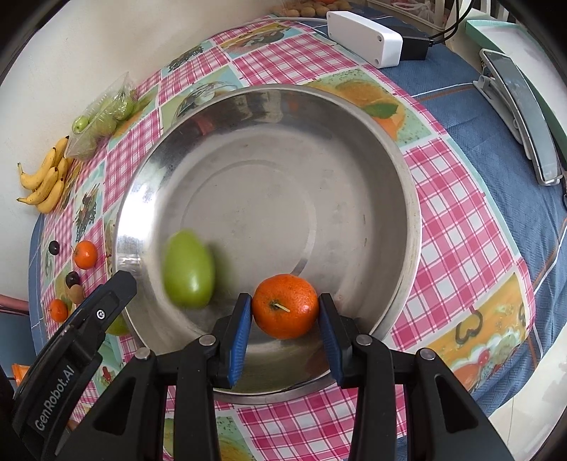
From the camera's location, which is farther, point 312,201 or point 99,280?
point 99,280

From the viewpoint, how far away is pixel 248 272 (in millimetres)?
150

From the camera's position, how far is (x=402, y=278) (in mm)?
95

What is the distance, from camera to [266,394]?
98 millimetres

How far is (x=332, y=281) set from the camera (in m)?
0.134

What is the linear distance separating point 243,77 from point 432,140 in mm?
218

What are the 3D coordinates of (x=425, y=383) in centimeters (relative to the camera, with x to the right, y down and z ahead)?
(4.7, 4.6, 4.9)

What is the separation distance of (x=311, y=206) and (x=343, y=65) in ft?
0.601

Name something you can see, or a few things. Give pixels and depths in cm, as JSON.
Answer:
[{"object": "metal bowl", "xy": [404, 172], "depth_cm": 10.5}]

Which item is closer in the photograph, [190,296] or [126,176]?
[190,296]

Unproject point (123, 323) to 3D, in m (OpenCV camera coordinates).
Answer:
(-0.139, 0.069, 0.144)

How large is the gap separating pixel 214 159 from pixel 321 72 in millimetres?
151

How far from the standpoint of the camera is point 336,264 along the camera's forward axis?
0.136 meters

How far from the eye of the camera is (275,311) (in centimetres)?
10.6

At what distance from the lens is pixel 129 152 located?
23.1cm

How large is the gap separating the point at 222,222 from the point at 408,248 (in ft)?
0.428

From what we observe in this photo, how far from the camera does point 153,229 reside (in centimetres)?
17.8

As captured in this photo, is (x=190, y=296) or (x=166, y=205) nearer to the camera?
(x=190, y=296)
